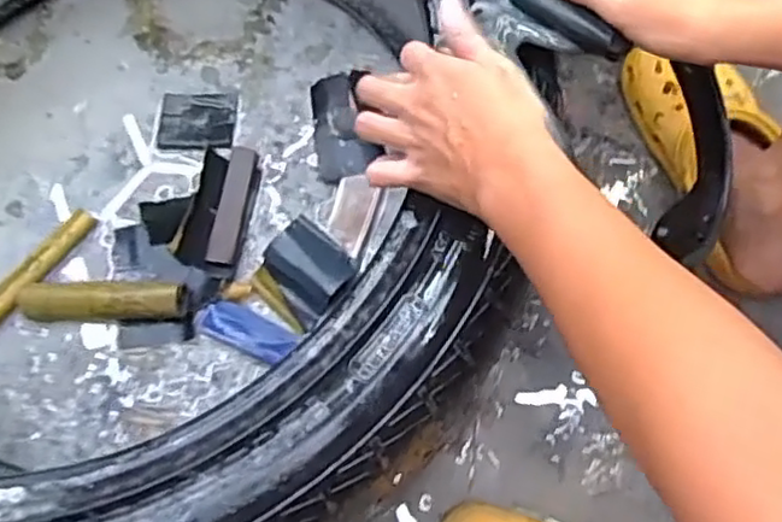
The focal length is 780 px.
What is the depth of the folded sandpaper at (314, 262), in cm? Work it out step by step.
Opposite edges: (275, 237), (337, 300)
Actual span: about 7.9 cm
Span in pixels = sqrt((337 - 275)^2 + (300 - 237)^2) = 88 px
Depth = focal length * actual span / span in pixels = 780 * 7.9 / 88 = 70.0 cm
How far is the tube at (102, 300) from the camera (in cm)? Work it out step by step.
Opposite edges: (15, 302), (188, 302)
Actual span: about 15.3 cm
Span in pixels = 188 - 15 = 173 px
Depth = focal length * actual span / span in pixels = 780 * 15.3 / 173 = 69.0 cm
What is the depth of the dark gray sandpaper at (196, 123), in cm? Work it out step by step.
Opposite edges: (157, 123), (236, 123)
Actual span: about 7.7 cm
Span in pixels = 236 - 157 = 79 px
Depth = focal length * actual span / span in pixels = 780 * 7.7 / 79 = 76.0 cm
